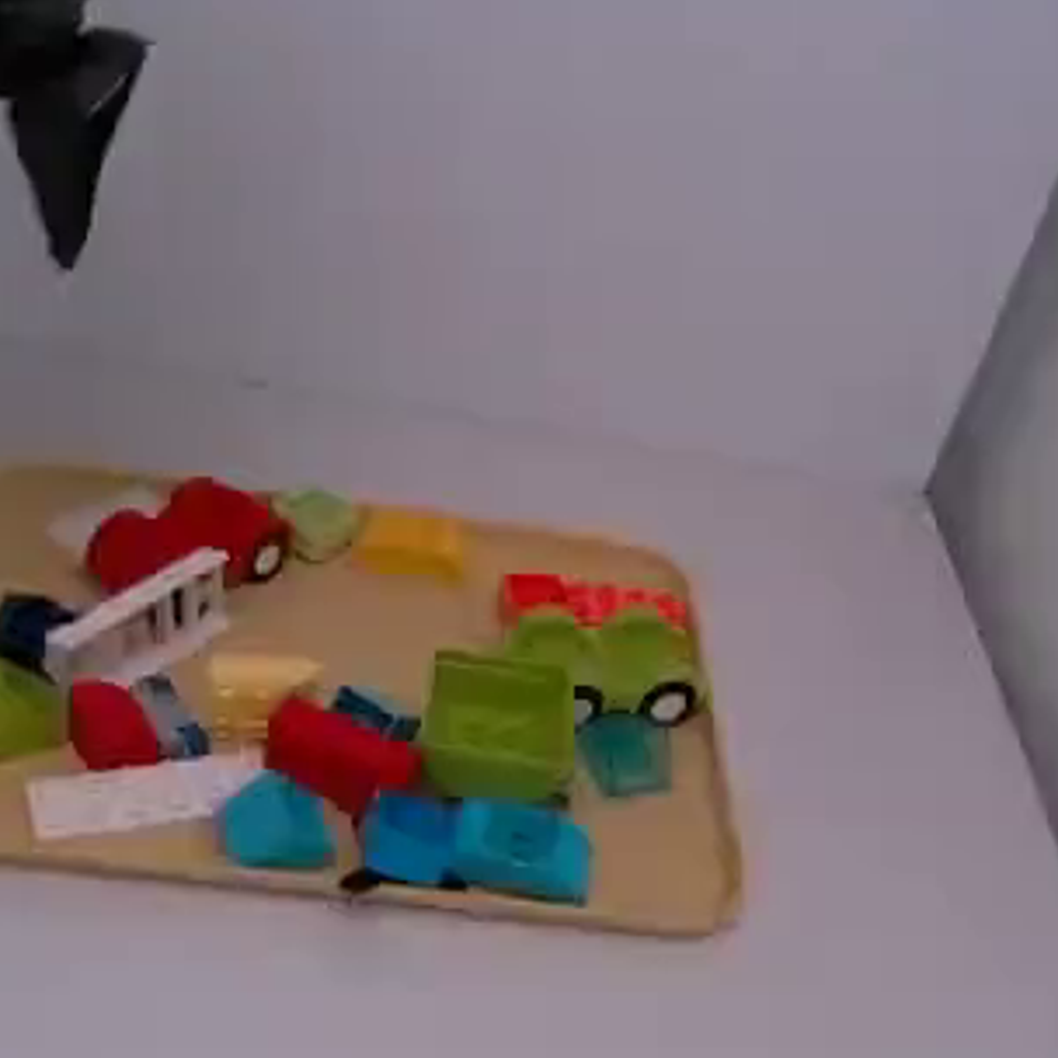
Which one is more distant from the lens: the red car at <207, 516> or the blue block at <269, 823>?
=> red car
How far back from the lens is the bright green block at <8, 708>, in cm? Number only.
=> 56.3
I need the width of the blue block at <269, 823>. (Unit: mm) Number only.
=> 42
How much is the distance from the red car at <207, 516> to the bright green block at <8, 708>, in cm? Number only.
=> 15.8
